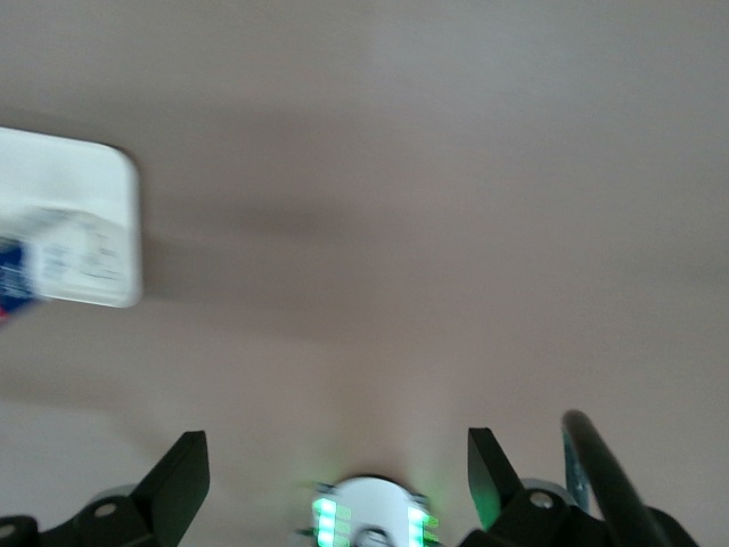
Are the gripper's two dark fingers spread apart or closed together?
Spread apart

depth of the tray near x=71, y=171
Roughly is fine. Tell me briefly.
I'd estimate 21 inches.

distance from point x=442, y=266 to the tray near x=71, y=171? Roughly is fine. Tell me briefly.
I get 19 inches.

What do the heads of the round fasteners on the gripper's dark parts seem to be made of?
They seem to be made of metal.

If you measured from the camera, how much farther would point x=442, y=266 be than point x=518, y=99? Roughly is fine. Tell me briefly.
Around 3 inches, I think.

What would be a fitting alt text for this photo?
A robot gripper hovers over a plain pale surface, with part of a white, round-cornered object at the left edge.

